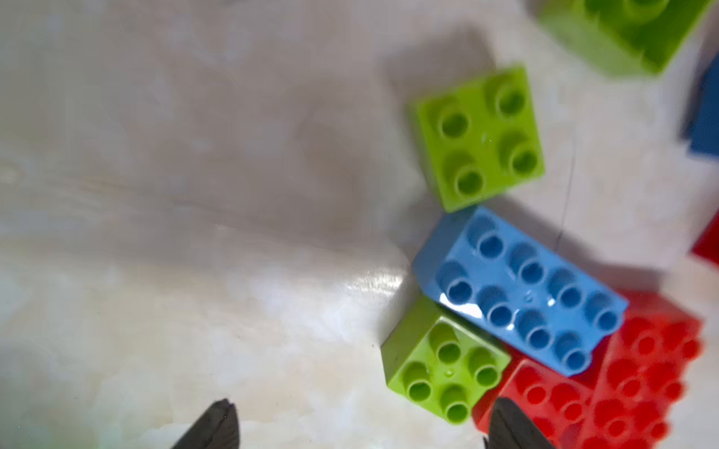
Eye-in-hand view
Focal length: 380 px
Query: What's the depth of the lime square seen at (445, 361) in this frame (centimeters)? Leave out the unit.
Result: 12.5
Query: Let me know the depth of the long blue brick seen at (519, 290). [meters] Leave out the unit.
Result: 0.123
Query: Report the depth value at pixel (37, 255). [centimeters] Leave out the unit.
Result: 12.8
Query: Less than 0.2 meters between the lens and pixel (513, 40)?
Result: Yes
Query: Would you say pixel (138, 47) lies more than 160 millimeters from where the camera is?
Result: No
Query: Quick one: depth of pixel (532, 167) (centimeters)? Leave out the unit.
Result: 10.7
